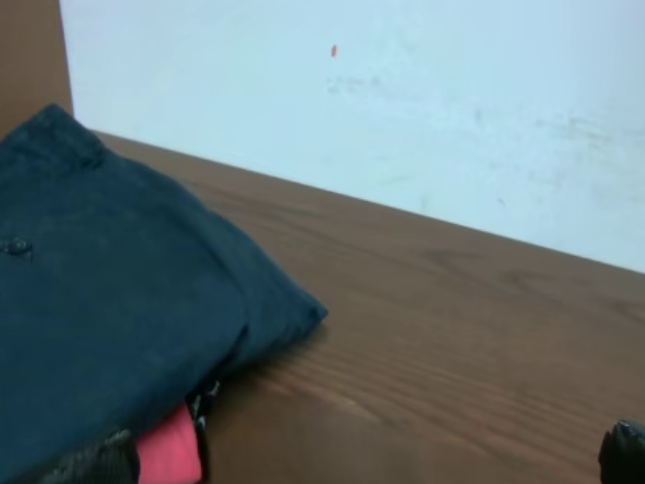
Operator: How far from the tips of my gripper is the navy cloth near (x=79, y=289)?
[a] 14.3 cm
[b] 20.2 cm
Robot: [b]
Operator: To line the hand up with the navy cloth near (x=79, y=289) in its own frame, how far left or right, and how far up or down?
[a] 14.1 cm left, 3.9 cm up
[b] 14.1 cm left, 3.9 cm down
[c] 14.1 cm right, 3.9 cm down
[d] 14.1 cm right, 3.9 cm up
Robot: [b]
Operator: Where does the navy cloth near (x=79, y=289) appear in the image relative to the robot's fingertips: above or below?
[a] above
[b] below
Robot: [a]
